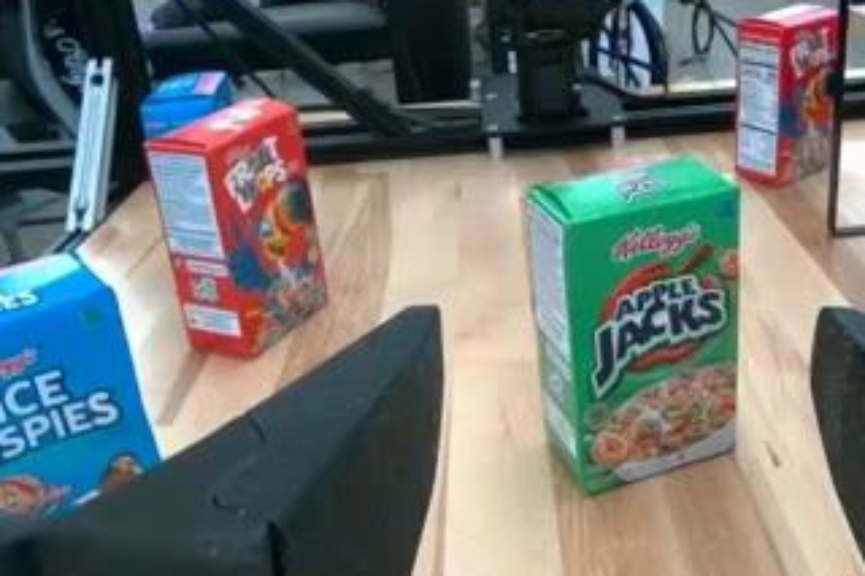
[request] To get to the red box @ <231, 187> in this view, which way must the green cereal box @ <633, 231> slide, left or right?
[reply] left
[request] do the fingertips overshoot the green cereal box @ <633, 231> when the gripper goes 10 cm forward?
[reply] Nope.
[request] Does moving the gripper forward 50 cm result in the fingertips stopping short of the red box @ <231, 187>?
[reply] Nope.
